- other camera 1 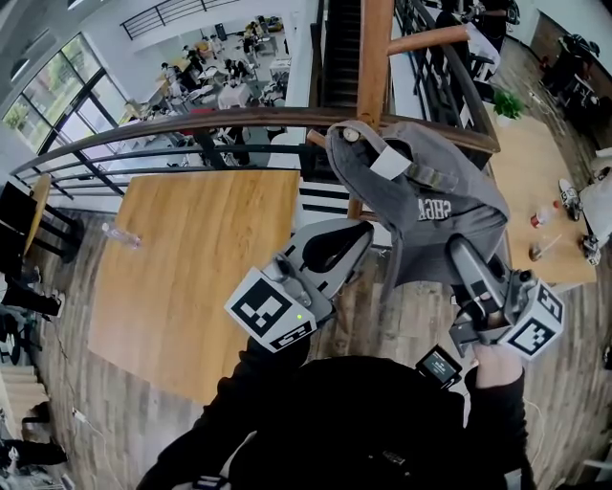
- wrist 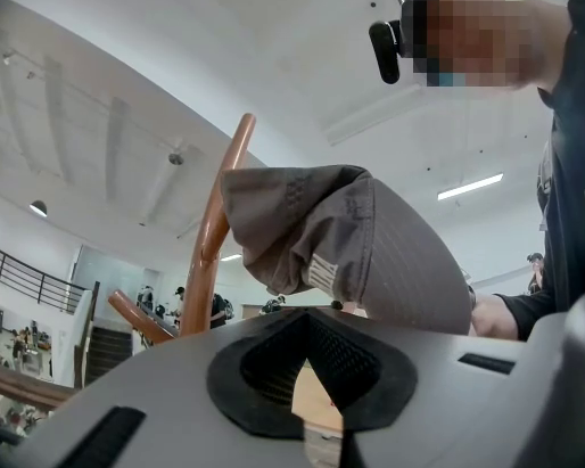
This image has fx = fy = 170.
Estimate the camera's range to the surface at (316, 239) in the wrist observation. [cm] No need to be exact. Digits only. 11
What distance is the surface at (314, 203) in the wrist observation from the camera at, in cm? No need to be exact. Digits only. 12
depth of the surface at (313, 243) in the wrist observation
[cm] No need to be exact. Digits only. 11
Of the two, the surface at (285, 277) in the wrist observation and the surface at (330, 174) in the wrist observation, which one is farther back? surface at (285, 277) in the wrist observation
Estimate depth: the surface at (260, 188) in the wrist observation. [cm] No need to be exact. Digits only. 12
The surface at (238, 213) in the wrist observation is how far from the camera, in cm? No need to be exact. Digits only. 13
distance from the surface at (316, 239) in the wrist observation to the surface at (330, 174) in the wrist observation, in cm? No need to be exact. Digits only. 5
